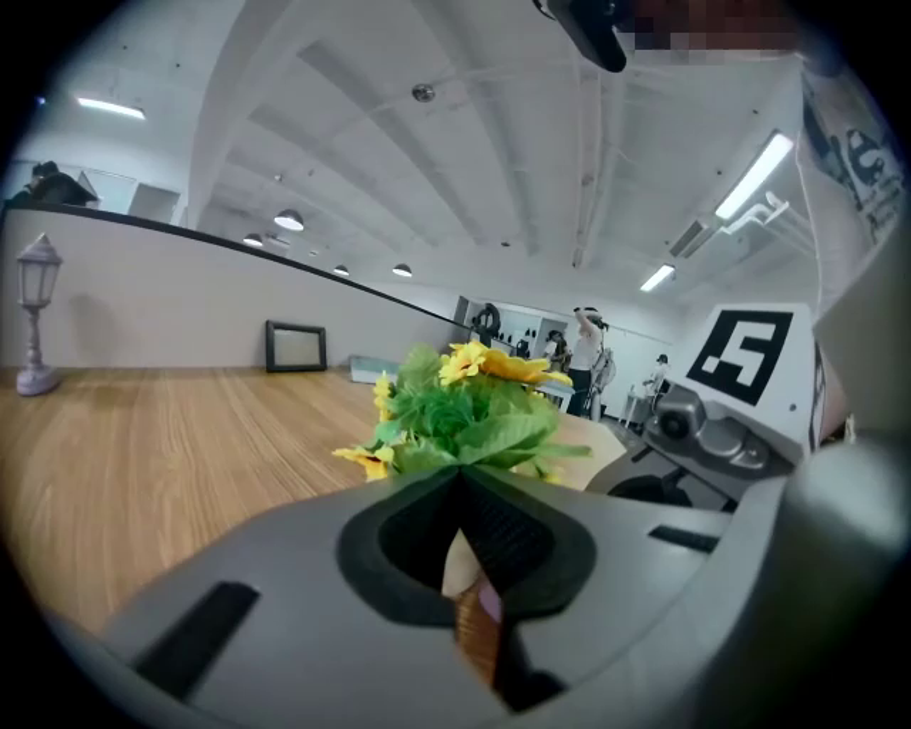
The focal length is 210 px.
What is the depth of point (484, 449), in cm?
12.4
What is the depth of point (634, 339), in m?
3.983
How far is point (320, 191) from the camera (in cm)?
326.2
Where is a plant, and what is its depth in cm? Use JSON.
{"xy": [466, 406], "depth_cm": 12.7}
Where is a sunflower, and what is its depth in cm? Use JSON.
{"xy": [466, 363], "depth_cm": 13.2}
